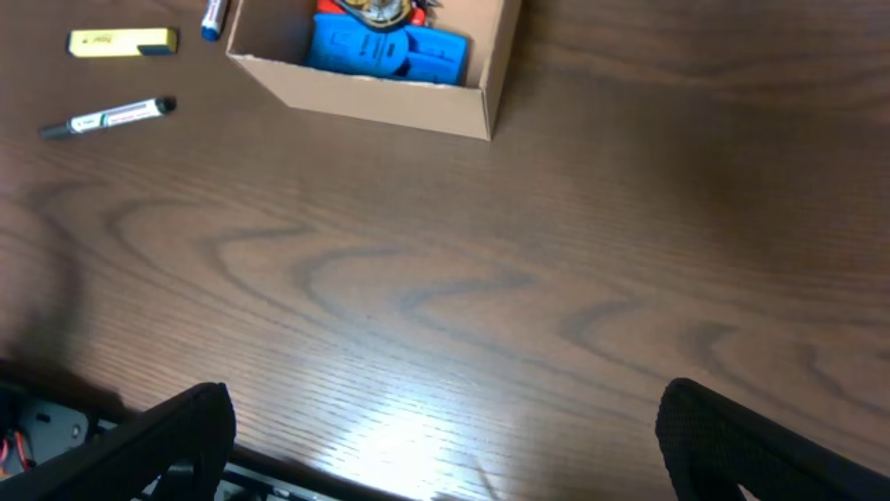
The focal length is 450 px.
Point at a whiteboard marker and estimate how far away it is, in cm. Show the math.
Location: (149, 109)
Opposite edges: (41, 133), (175, 103)
Apparent span = √((175 − 41)² + (133 − 103)²) = 137 px
Actual span ≈ 14.0 cm
Distance = focal length × actual span / apparent span = 450 × 14.0 / 137 = 46.0 cm
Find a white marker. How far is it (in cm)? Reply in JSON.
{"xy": [212, 25], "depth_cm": 42.3}
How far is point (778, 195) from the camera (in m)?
0.352
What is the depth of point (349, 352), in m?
0.387
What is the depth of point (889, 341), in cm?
33.1
